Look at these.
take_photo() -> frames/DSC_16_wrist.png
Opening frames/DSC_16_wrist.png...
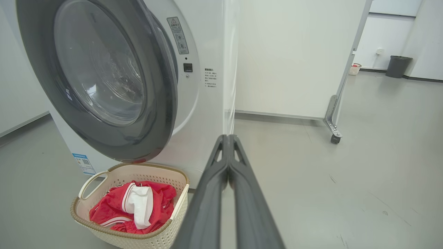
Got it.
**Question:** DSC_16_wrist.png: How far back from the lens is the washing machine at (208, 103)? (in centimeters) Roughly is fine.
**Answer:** 45

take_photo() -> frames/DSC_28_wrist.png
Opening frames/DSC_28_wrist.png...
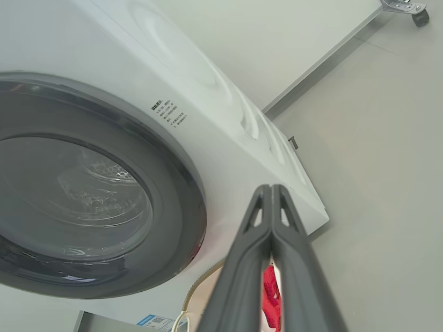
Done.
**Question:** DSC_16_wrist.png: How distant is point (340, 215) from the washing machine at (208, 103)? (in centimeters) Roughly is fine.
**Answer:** 60

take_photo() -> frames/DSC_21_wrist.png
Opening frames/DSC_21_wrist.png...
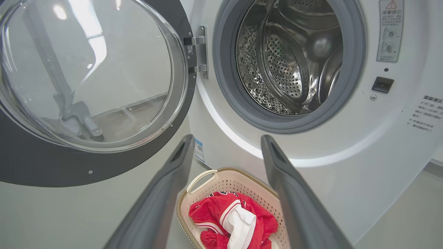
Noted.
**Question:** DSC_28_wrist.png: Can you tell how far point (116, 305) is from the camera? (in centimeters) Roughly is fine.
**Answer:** 68

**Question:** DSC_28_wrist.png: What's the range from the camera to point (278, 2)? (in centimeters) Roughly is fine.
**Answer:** 89

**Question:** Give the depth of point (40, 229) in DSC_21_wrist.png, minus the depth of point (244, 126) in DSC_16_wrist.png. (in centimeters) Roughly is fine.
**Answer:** -64

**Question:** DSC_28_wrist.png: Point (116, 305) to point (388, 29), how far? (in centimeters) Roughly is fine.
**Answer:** 125

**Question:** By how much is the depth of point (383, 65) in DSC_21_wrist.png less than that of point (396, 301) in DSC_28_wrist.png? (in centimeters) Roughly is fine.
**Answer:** 17

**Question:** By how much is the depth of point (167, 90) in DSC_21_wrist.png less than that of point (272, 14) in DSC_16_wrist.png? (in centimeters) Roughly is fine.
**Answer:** 38

